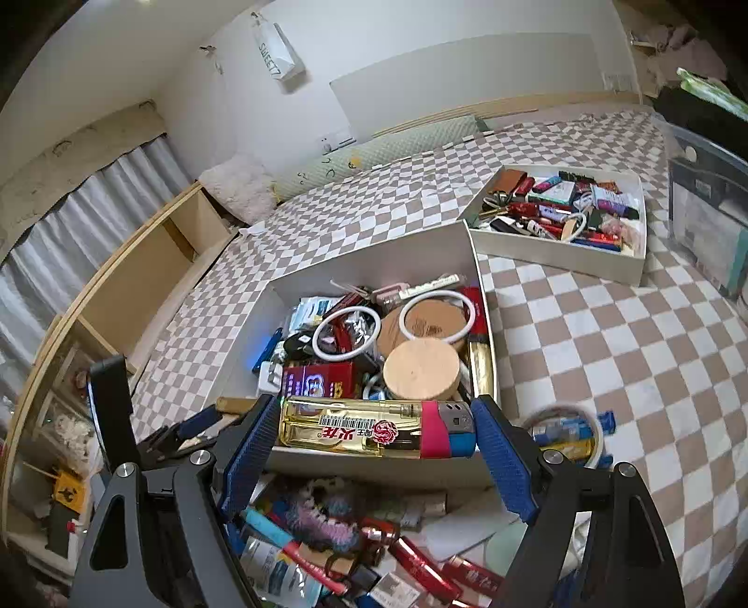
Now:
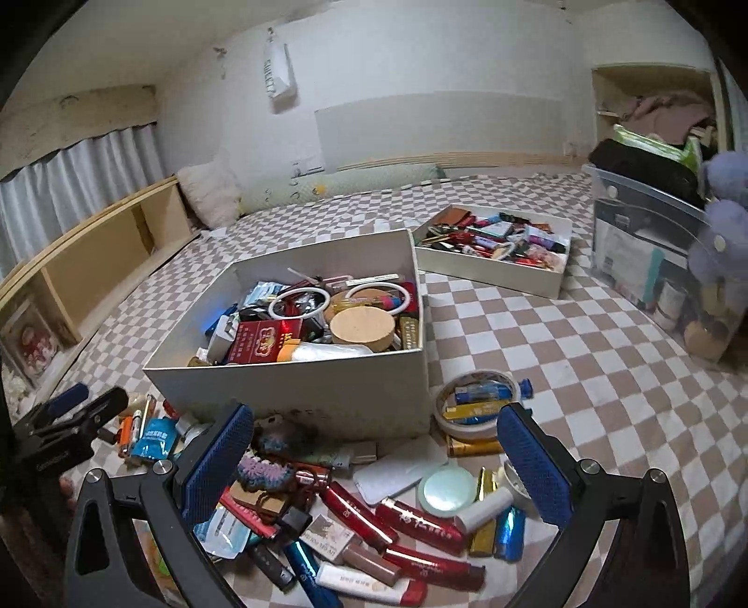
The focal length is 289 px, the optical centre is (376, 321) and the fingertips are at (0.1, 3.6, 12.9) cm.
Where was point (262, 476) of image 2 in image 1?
[329, 538]
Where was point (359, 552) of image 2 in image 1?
[425, 606]
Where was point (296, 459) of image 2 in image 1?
[362, 516]
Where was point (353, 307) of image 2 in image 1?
[409, 341]
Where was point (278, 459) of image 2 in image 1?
[343, 521]
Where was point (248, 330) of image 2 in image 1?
[293, 378]
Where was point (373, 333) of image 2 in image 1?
[434, 382]
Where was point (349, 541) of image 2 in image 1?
[416, 600]
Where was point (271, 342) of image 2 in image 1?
[321, 393]
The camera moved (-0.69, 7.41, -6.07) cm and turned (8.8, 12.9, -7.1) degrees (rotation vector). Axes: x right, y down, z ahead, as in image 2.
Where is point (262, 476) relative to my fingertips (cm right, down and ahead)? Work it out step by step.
Match in image 1: (329, 538)
Lens distortion: too large to triangulate
Depth ≈ 21.3 cm
Right of the camera ≈ -10.0 cm
Down from the camera ≈ 13.6 cm
From the fingertips = (right, down, depth) - fingertips = (-10.0, 13.6, 21.3) - (0.1, 3.6, 12.9) = (-10.1, 10.0, 8.4) cm
Between the fingers? no
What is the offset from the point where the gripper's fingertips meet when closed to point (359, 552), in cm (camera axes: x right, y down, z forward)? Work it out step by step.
Match in image 1: (425, 606)
Lens distortion: too large to triangulate
Depth ≈ 16.4 cm
Right of the camera ≈ -1.3 cm
Down from the camera ≈ 17.1 cm
From the fingertips = (right, down, depth) - fingertips = (-1.3, 17.1, 16.4) - (0.1, 3.6, 12.9) = (-1.4, 13.5, 3.5) cm
Between the fingers? no
